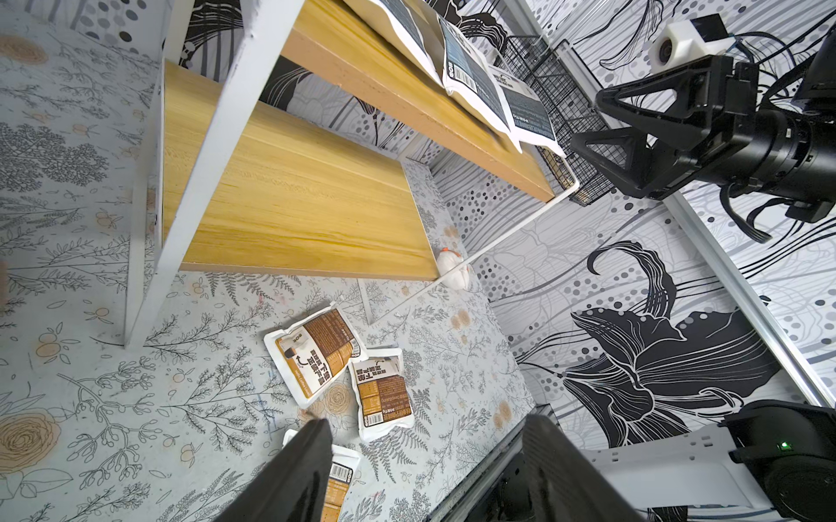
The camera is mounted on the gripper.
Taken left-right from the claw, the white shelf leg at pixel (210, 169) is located 103 millimetres left.
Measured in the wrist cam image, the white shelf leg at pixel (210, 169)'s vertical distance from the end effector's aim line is 61 millimetres up.
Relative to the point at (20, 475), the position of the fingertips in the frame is higher.
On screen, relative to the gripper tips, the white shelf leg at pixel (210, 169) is higher.
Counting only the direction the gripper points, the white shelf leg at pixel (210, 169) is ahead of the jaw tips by 84 millimetres.
